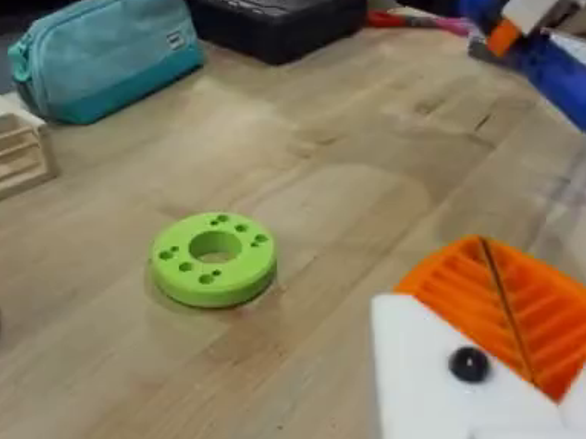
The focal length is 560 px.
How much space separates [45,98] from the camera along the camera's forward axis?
1.832 ft

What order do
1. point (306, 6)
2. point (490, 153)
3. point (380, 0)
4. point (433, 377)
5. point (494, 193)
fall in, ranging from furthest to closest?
1. point (380, 0)
2. point (306, 6)
3. point (490, 153)
4. point (494, 193)
5. point (433, 377)

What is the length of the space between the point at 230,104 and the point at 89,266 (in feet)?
0.947

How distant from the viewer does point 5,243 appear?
1.435 ft

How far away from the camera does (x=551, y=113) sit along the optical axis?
67.5 cm

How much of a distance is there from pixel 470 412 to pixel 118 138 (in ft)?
1.722

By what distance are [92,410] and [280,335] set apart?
120mm

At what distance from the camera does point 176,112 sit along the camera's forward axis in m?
0.620

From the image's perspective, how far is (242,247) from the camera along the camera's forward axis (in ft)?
1.357

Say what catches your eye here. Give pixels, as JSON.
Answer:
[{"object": "green ring-shaped disc", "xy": [213, 259]}]

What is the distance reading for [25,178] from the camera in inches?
19.32

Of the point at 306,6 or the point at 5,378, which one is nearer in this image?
the point at 5,378

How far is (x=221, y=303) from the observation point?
385mm

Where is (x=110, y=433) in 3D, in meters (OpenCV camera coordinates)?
(-0.099, 0.118, 0.313)

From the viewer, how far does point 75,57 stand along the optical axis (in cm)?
56.8

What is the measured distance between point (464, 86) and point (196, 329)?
1.711ft

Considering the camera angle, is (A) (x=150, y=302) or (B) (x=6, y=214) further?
(B) (x=6, y=214)

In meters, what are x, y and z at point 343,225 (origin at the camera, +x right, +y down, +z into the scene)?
(0.044, 0.005, 0.474)
